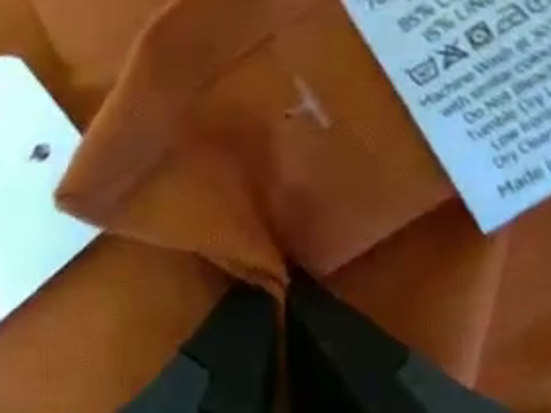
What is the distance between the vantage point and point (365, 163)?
0.338 ft

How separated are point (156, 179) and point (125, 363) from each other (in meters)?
0.04

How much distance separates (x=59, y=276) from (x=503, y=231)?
0.259 ft

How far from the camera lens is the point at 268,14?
0.10 meters

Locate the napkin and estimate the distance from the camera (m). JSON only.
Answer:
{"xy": [253, 239], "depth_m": 0.103}

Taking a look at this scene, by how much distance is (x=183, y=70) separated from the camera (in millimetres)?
98

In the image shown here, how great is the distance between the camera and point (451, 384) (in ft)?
0.22

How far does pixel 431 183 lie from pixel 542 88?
0.02m

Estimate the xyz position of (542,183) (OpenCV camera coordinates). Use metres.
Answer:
(0.041, -0.004, 0.103)

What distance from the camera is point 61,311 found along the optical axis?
11.4 cm

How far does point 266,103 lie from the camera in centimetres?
10.2

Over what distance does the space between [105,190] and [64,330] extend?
30 millimetres

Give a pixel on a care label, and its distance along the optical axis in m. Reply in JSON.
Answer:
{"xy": [495, 47], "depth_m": 0.099}

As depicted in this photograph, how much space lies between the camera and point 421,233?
0.367 ft

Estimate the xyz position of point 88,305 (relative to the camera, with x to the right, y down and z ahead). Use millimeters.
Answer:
(-35, 18, 114)

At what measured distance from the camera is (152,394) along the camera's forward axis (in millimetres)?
62
